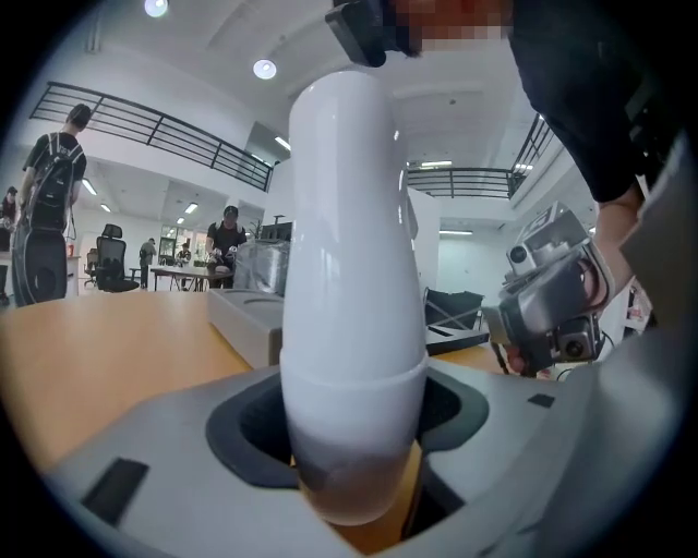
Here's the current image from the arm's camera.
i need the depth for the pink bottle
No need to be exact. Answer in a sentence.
I'd need a view that shows the pink bottle, and this one doesn't.
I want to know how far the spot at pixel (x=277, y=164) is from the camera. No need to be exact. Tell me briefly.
5.55 metres from the camera.
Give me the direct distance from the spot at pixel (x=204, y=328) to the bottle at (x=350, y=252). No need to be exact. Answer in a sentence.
It comes to 0.50 metres.
